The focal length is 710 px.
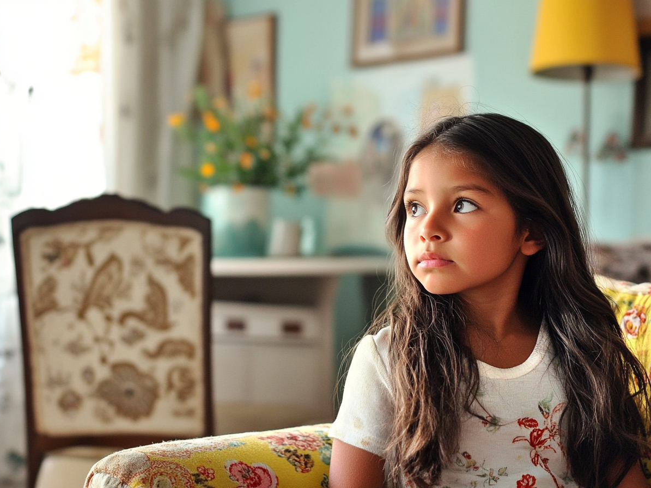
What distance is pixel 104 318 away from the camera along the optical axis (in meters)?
1.60

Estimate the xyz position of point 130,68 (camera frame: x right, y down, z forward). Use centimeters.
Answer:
(-70, -63, 256)

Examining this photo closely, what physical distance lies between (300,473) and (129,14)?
2126 mm

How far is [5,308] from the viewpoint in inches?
86.0

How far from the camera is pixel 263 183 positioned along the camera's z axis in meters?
2.51

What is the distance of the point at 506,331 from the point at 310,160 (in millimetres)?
1811

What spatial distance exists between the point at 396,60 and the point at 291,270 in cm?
103

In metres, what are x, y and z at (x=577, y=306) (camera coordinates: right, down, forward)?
(0.32, 0.08, 0.89)

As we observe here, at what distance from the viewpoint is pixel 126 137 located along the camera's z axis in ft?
8.30

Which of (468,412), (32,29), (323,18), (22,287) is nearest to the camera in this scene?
(468,412)

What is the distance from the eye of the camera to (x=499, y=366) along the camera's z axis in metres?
0.86

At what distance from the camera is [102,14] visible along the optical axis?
2464 mm

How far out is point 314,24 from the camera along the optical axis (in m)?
2.89

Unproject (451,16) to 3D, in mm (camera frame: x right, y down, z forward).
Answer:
(459, -831, 2581)

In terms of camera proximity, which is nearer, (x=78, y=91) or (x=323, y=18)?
(x=78, y=91)

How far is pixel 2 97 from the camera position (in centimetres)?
210

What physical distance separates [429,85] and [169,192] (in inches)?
43.1

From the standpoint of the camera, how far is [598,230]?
2.39 metres

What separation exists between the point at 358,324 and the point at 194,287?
1.31m

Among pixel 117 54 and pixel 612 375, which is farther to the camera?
pixel 117 54

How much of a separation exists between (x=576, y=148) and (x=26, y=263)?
1.74 metres

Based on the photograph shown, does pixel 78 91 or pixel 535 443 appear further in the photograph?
pixel 78 91

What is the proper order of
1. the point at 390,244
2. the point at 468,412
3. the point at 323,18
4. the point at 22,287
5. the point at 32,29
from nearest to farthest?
the point at 468,412 → the point at 390,244 → the point at 22,287 → the point at 32,29 → the point at 323,18
